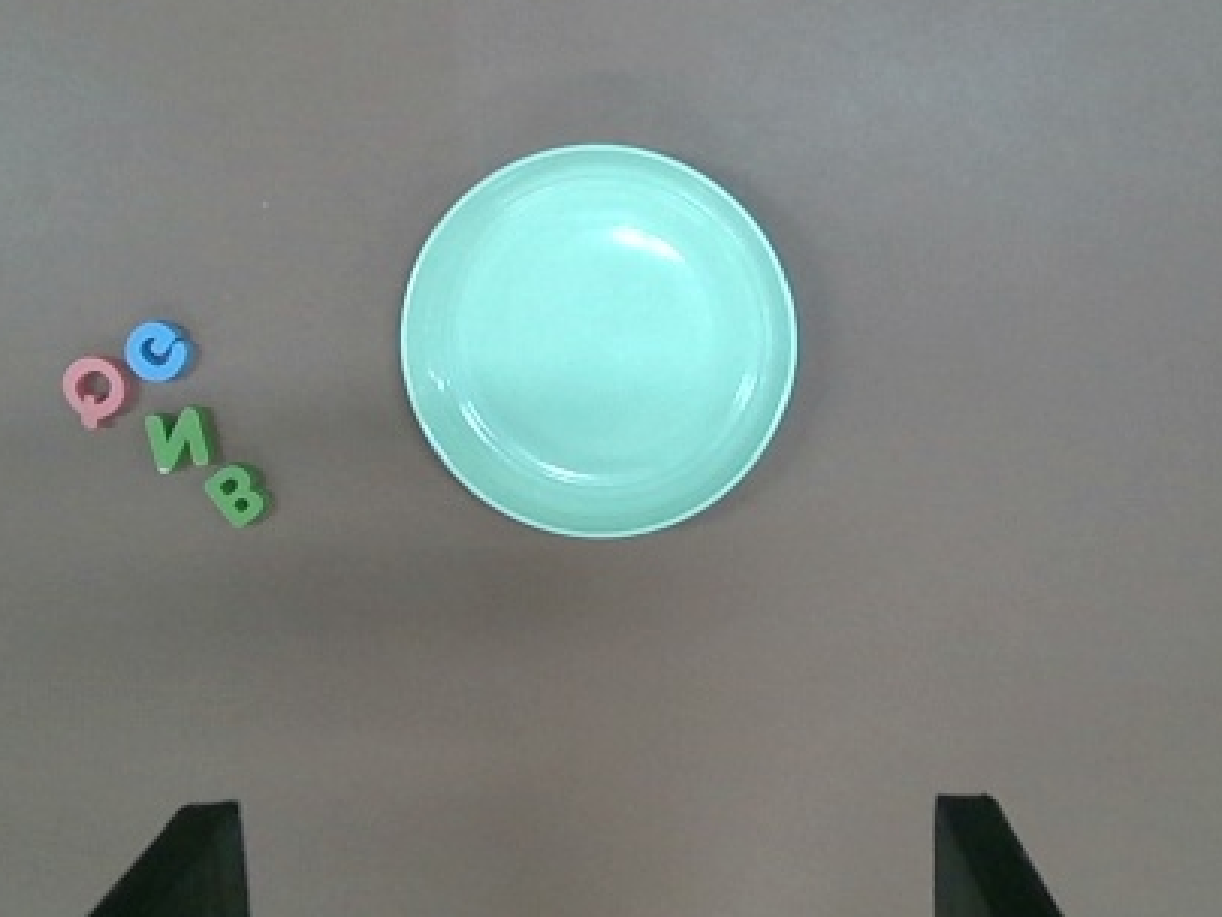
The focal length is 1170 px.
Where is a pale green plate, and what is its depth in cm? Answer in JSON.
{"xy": [595, 345], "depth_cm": 60.6}
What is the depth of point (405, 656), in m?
0.636
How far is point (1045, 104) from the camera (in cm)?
58.6
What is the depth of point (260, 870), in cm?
65.7
